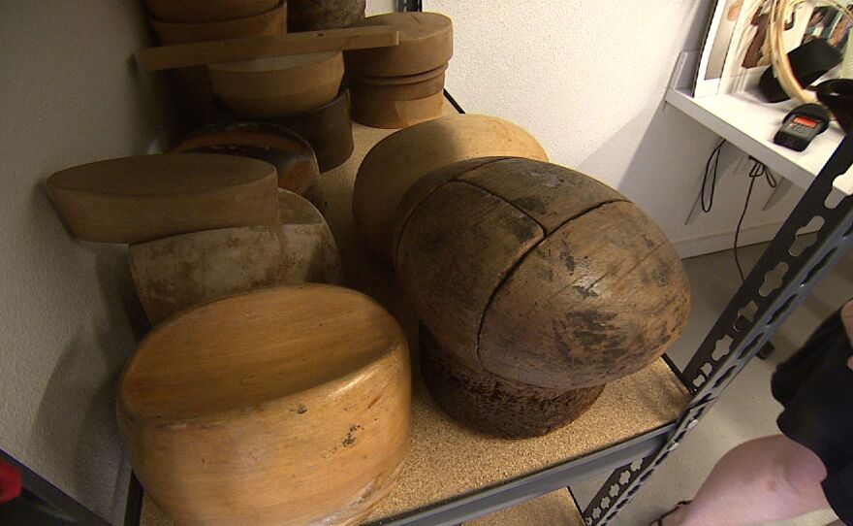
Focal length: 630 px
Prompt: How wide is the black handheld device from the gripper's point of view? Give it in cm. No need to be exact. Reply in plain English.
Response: The real-world width of the black handheld device is close to 8 cm.

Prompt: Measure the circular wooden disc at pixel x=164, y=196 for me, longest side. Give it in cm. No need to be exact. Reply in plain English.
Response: The maximum extent of the circular wooden disc at pixel x=164, y=196 is roughly 22 cm.

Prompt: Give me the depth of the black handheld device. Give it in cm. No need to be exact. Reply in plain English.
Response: From the lens, the black handheld device is about 146 cm away.

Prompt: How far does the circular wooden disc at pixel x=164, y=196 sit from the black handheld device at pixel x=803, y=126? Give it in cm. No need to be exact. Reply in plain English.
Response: Taking depth into account, the black handheld device at pixel x=803, y=126 and the circular wooden disc at pixel x=164, y=196 are 143 cm apart.

